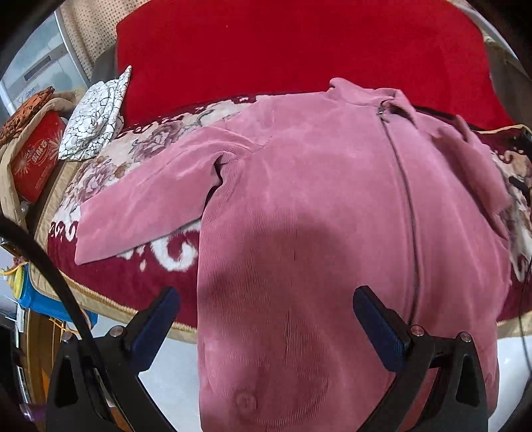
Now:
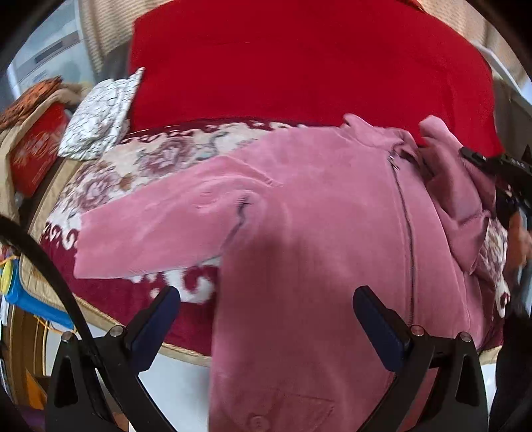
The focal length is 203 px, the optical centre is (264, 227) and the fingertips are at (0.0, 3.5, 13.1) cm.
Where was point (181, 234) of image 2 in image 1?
[163, 201]
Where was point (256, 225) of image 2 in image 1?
[234, 183]
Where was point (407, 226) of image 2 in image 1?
[402, 175]
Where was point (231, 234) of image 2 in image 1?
[209, 194]
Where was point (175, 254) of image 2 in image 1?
[158, 222]
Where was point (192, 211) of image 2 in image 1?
[172, 176]
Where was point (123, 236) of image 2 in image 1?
[115, 216]
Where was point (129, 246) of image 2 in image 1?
[120, 223]
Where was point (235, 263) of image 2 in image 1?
[215, 224]
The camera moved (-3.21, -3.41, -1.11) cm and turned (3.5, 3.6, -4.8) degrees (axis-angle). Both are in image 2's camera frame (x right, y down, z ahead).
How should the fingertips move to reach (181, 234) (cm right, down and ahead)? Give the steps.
In image 1: (163, 201)
Lens distortion: too large to triangulate
Depth ~ 21.2 cm
Right of the camera ~ -9.3 cm
Down from the camera ~ 0.7 cm
From the fingertips = (right, down, depth) - fingertips = (-9.3, 0.7, 21.2) - (0.0, 3.5, 13.1) = (-9.3, -2.8, 8.1) cm
If I closed now, would that point be between the fingertips? no
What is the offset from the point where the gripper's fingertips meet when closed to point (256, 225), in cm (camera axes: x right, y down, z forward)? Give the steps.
In image 1: (234, 183)
Lens distortion: small
With the camera's turn undone = (234, 183) rotated by (-3.5, -3.6, 4.8) degrees = (225, 193)
Shift in y = 193 - 225 = -32 px
Pixels from centre = 193 - 227 = -34 px
Depth = (focal length * move down - pixels from centre * move ahead) / shift = (203 * (-3.41) - (-34) * (-1.11)) / (-32) = (-692.23 - 37.74) / (-32) = -729.97 / (-32) = 22.8 cm
Right of the camera = (x - centre x) * depth / focal length = (256 - 264) * 22.8 / 203 = -0.9 cm
Down from the camera = (y - centre y) * depth / focal length = (225 - 227) * 22.8 / 203 = -0.2 cm
From the fingertips = (right, down, depth) - fingertips = (-0.9, -0.2, 22.8) - (0.0, 3.5, 13.1) = (-0.9, -3.7, 9.7) cm
If I closed now, would that point be between the fingertips? no
